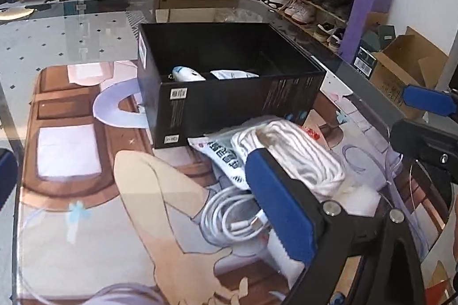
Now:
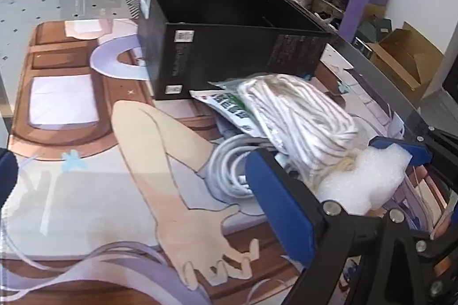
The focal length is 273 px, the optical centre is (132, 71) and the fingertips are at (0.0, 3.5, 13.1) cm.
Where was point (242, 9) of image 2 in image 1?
[238, 48]
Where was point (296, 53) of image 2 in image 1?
[290, 95]
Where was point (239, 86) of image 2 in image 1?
[232, 139]
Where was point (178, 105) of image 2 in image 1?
[176, 153]
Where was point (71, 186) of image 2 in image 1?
[77, 234]
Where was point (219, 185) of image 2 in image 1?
[212, 232]
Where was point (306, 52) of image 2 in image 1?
[301, 92]
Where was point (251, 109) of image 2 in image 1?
[243, 160]
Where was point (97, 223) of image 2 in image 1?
[101, 267]
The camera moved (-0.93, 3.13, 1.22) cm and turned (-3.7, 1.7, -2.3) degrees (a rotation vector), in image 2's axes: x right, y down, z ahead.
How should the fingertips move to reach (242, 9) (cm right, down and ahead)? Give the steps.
Same point in image 1: (238, 48)
Lens distortion: too large to triangulate
Estimated depth ≈ 32.1 cm
Right of the camera ≈ 13.9 cm
Down from the camera ≈ -7.9 cm
Offset = (right, down, depth) − fingertips = (13.9, -7.9, 32.1) − (0.0, 3.5, 13.1) = (13.9, -11.4, 19.0) cm
Between the fingers? no
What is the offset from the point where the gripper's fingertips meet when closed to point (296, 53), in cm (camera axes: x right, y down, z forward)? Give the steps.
Same point in image 1: (290, 95)
Lens distortion: too large to triangulate
Estimated depth ≈ 22.6 cm
Right of the camera ≈ 15.6 cm
Down from the camera ≈ -1.7 cm
Offset = (right, down, depth) − fingertips = (15.6, -1.7, 22.6) − (0.0, 3.5, 13.1) = (15.6, -5.2, 9.5) cm
Between the fingers? no
